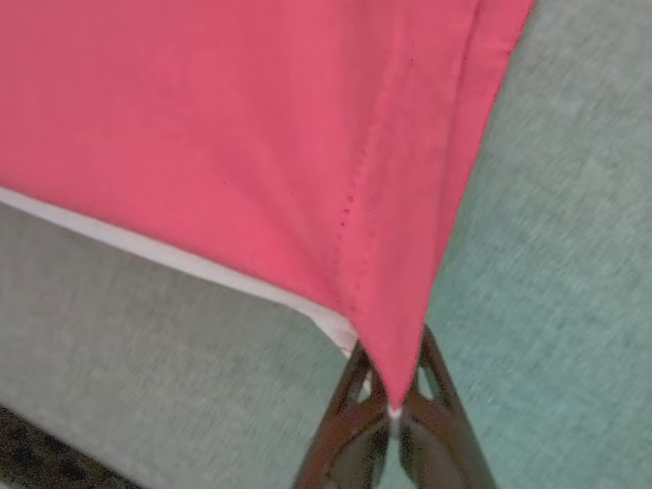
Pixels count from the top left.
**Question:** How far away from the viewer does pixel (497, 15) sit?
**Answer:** about 0.125 meters

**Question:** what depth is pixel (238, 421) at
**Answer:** about 0.154 meters

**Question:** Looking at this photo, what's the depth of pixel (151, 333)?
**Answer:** about 0.159 meters

